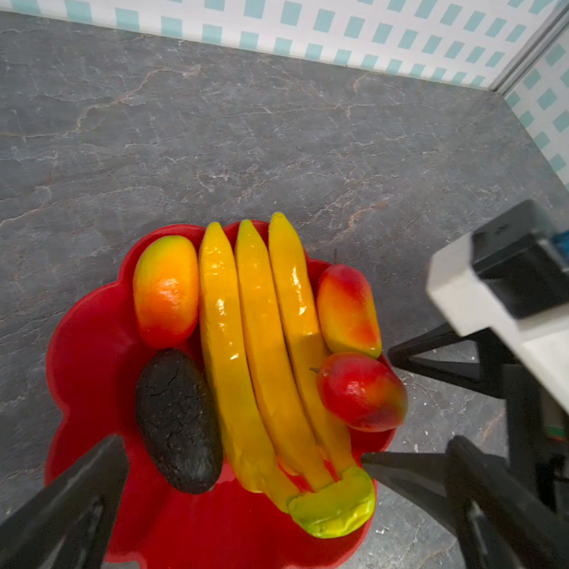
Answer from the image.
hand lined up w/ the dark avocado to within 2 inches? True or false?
false
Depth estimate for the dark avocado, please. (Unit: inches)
8.4 inches
